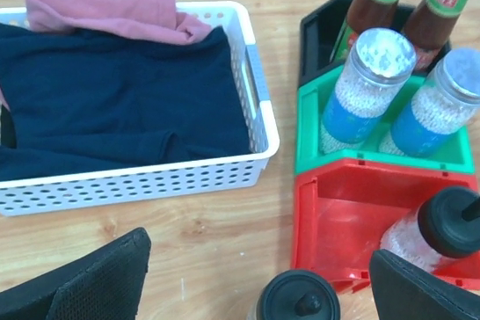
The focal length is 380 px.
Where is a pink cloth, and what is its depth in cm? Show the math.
Position in the image: (139, 17)
Opposite edges: (28, 15), (200, 20)
Apparent size = √((200 − 28)² + (20 − 15)²) = 172 px
Physical size ≈ 17.6 cm
Depth = focal length × physical size / apparent size = 380 × 17.6 / 172 = 38.9 cm
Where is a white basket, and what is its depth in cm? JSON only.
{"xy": [108, 187], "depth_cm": 36.6}
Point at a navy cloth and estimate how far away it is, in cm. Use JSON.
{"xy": [124, 102], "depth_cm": 39.6}
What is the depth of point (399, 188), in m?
0.405
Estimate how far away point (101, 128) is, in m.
0.373
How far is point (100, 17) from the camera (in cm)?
40.1
